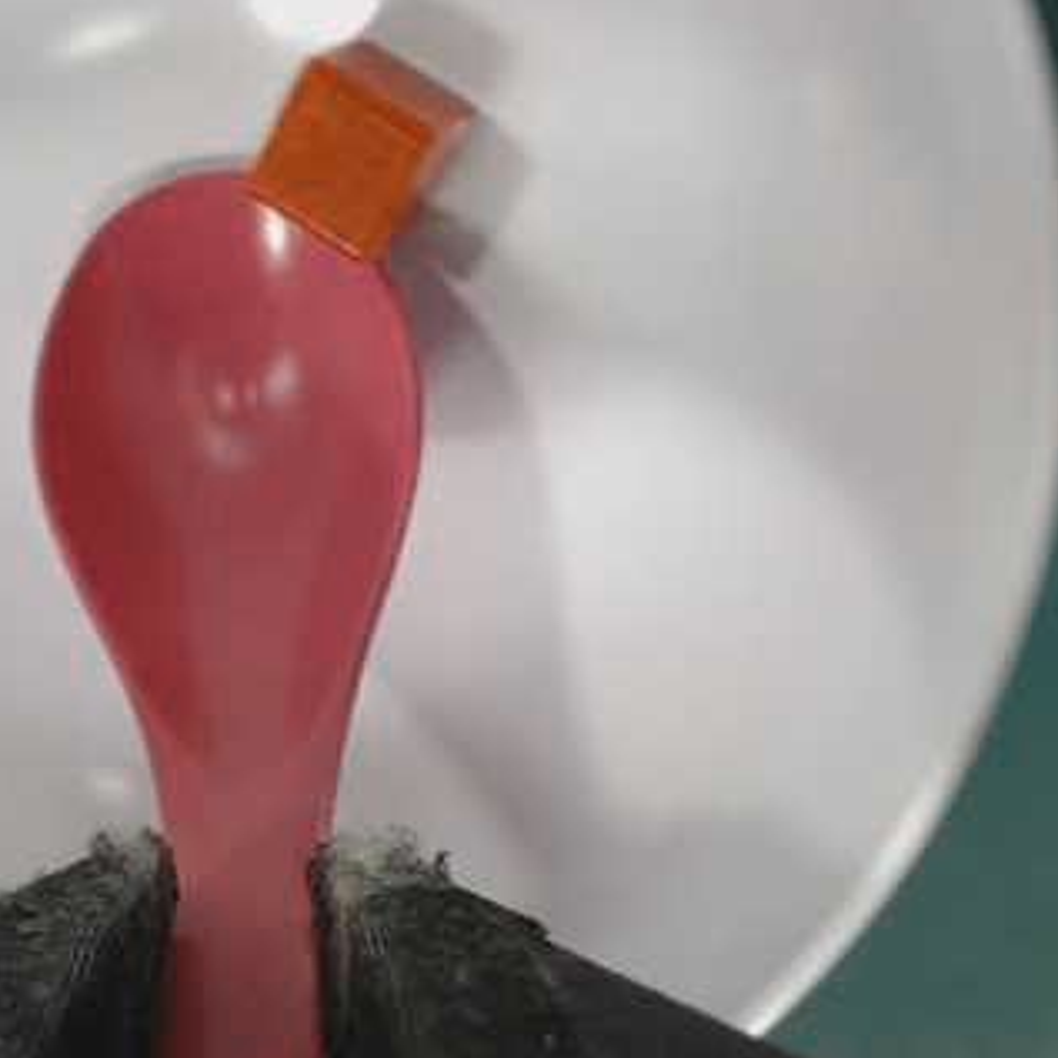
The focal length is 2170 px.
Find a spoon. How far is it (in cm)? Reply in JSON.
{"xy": [235, 549], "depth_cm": 17.8}
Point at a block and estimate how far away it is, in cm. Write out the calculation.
Pixel: (362, 135)
Edge pixels: (289, 102), (422, 186)
Size in pixels = √((422 − 289)² + (186 − 102)²) = 157 px
Real size ≈ 1.4 cm
Depth = focal length × real size ÷ size in pixels = 2170 × 1.4 ÷ 157 = 19.4 cm
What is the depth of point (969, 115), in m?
0.163
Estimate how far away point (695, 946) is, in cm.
18.3
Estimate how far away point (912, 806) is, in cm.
16.9
